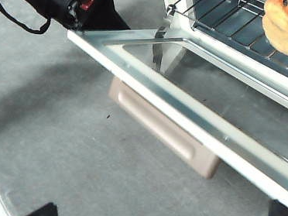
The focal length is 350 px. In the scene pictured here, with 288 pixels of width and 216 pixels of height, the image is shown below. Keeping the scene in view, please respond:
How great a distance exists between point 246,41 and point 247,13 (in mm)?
47

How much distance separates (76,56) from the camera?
0.542 metres

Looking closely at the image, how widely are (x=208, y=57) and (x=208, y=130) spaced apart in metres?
0.198

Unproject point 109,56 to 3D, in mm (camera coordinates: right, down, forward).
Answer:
(-35, -52, 359)

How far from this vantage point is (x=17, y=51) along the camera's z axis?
1.916 ft

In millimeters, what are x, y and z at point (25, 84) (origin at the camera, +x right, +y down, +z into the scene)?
(-173, -35, 528)

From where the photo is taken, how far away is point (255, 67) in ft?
1.290

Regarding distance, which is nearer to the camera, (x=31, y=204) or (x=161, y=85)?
(x=161, y=85)

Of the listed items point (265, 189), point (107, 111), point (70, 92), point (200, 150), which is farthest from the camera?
point (70, 92)

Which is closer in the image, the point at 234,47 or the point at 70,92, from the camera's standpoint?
the point at 234,47

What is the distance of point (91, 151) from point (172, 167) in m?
0.104

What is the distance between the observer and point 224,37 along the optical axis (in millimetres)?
421

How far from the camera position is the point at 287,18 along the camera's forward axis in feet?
0.994

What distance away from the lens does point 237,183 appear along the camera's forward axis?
0.353 meters

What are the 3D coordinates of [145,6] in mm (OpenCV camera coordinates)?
(2, -168, 589)

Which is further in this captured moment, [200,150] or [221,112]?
[221,112]

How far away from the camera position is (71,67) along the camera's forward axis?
529 millimetres

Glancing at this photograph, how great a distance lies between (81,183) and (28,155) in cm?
8.8

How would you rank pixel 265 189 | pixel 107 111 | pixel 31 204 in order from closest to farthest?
pixel 265 189, pixel 31 204, pixel 107 111

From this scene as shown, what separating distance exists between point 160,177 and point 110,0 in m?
0.217

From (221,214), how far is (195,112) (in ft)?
0.367

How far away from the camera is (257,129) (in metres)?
0.389

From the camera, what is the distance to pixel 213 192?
1.158 ft
